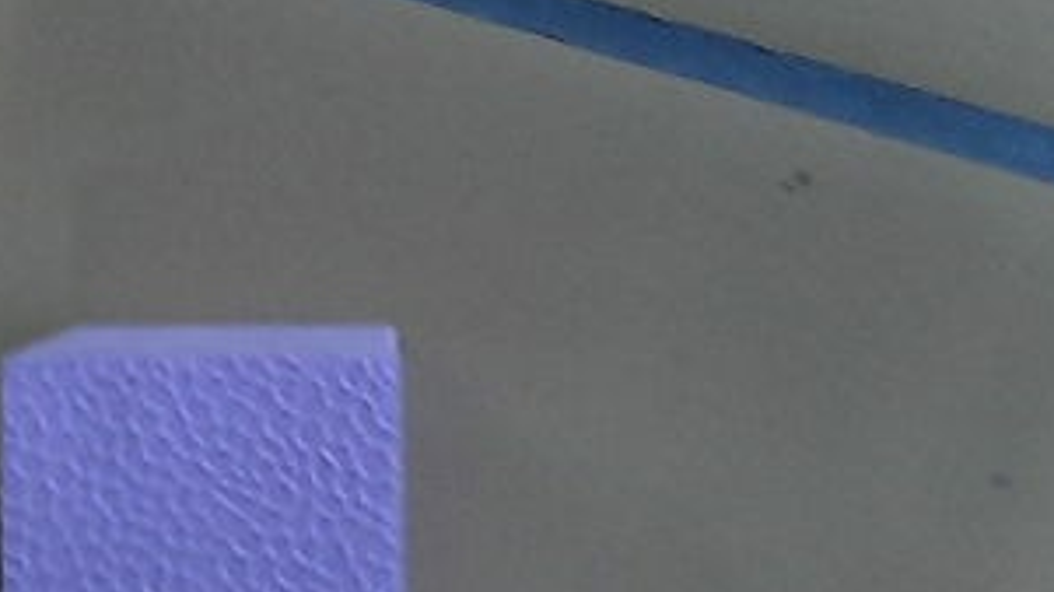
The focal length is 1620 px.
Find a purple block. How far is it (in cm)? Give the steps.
Location: (197, 478)
Opposite edges: (5, 551), (400, 551)
Size in pixels = 400 - 5 = 395 px
Real size ≈ 5.9 cm
Depth = focal length * real size / size in pixels = 1620 * 5.9 / 395 = 24.2 cm
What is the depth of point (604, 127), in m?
0.301
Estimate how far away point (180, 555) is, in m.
0.240
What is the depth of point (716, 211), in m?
0.299
